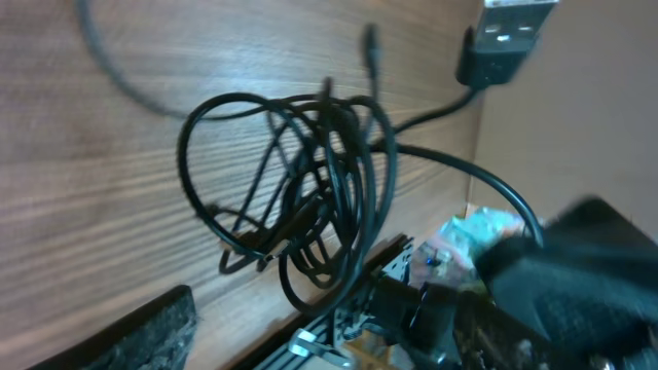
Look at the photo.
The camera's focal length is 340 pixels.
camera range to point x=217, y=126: 25.4 cm
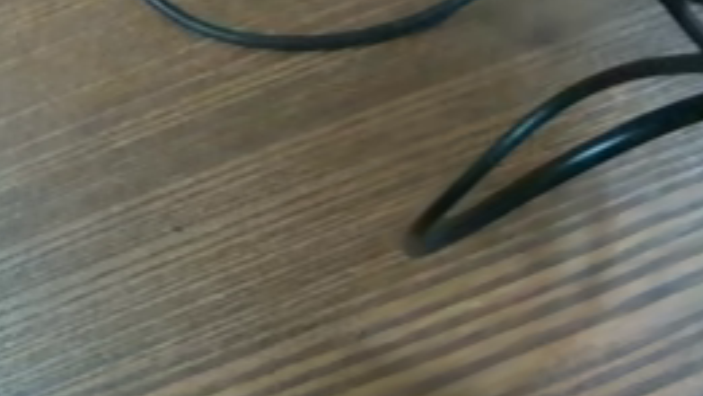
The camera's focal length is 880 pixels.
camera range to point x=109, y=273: 21.3 cm
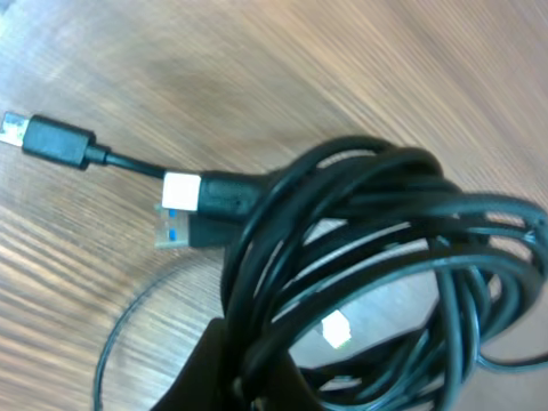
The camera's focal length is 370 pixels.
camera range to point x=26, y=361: 16.3 cm
